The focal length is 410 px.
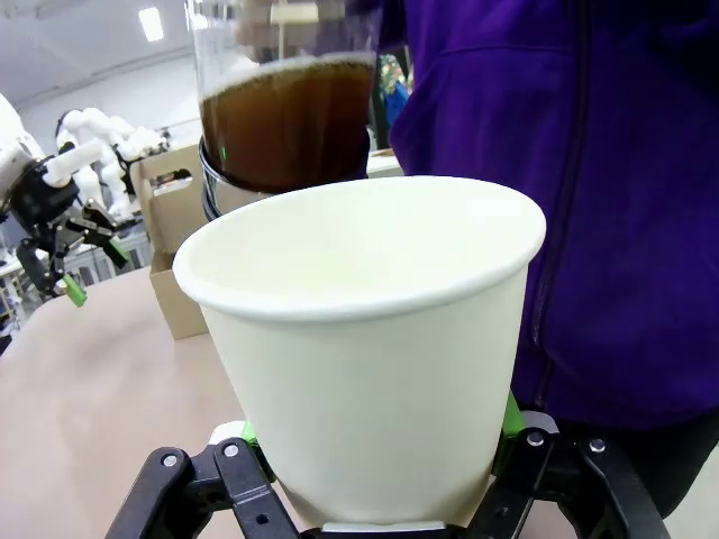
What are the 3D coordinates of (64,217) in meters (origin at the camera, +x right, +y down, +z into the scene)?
(-0.351, -0.073, 0.395)

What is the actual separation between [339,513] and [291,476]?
16mm

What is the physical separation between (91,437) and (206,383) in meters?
0.133

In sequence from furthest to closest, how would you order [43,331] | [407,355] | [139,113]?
[139,113], [43,331], [407,355]

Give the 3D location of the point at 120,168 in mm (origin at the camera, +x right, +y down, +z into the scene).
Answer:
(-1609, -741, 2366)

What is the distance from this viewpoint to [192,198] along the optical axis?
49.9 centimetres

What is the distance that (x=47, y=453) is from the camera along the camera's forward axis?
28.9 cm

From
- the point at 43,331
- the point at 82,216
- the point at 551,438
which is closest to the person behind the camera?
the point at 551,438

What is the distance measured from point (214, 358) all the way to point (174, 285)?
10.0 cm

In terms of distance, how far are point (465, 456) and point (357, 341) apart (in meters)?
0.044

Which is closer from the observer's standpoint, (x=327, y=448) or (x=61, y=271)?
(x=327, y=448)

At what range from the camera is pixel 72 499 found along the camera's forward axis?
0.238 meters

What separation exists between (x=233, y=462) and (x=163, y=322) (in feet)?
1.647

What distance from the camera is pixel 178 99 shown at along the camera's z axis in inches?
205.44

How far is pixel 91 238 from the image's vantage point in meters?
0.443

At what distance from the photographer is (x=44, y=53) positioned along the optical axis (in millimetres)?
2929

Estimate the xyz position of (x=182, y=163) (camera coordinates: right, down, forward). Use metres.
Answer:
(-0.230, -0.150, 0.485)

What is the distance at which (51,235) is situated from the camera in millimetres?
380

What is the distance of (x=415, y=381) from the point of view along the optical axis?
6.6 centimetres

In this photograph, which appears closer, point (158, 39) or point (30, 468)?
point (30, 468)

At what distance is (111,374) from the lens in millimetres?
416

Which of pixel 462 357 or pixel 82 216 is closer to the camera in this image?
pixel 462 357

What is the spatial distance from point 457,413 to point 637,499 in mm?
48
